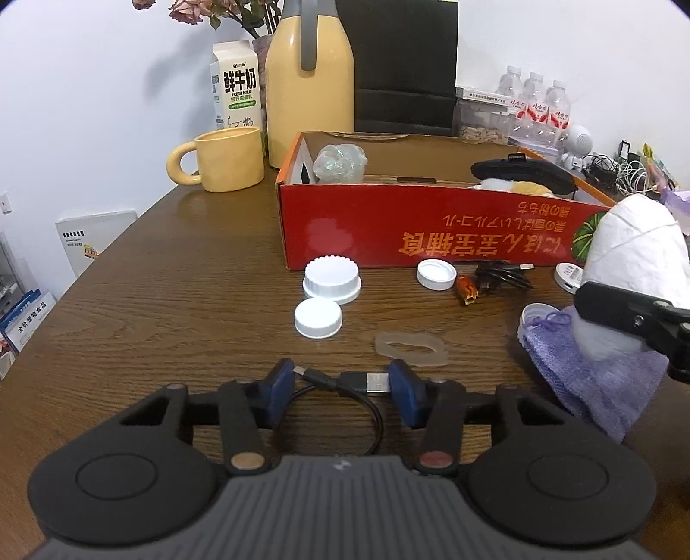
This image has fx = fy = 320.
| farther item, the black pouch seen at (517, 170) vs the yellow mug seen at (224, 159) | The yellow mug. |
| the point at (583, 155) depth value | 57.3 cm. |
| depth reading for the red cardboard box seen at (388, 224) | 22.4 cm. |
| farther target (the wooden table seen at (172, 301), the point at (136, 168)) | The point at (136, 168). |
| real distance the wooden table seen at (172, 301) to the yellow mug seen at (224, 159) | 23.9 cm. |
| line length the black pouch seen at (517, 170) to the red cardboard box seen at (388, 224) | 17.5 cm. |
| nearer of the point at (249, 219) and the point at (274, 328) | The point at (274, 328). |
| the point at (466, 110) distance to camera | 49.9 cm. |
